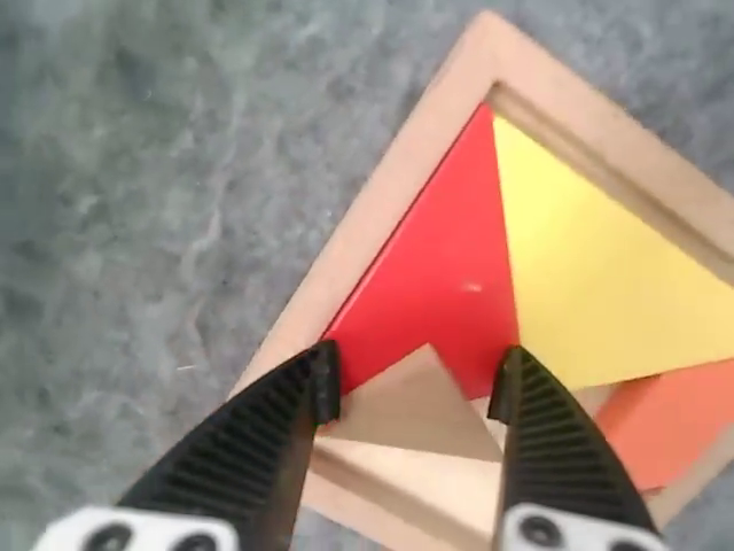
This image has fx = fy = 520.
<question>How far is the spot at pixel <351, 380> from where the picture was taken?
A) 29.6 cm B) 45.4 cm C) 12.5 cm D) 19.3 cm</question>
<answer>C</answer>
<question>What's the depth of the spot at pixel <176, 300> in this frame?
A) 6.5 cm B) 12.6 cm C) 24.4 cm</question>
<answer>B</answer>
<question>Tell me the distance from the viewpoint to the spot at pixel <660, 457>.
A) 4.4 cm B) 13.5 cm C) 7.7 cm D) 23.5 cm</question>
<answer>B</answer>
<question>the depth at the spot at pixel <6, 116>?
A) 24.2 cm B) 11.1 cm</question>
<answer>B</answer>
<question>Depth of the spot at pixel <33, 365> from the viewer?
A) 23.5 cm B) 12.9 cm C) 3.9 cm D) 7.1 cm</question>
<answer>B</answer>
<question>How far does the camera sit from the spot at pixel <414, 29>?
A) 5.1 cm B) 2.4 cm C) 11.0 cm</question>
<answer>C</answer>
